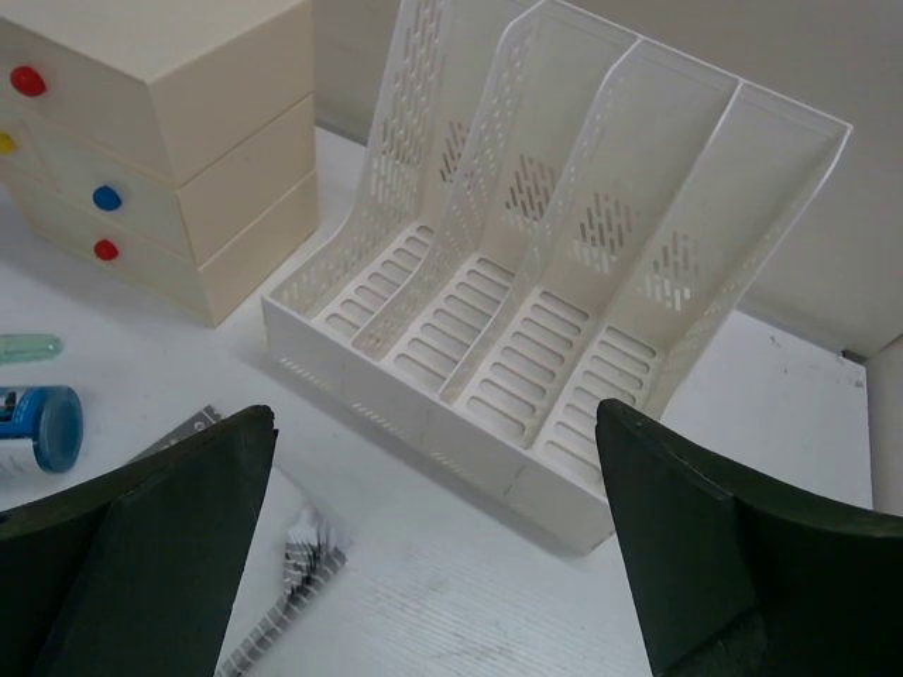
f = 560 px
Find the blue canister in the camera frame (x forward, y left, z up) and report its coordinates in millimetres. (381, 287, -50)
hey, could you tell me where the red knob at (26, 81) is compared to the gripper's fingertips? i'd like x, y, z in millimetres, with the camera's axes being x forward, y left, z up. (219, 280, 193)
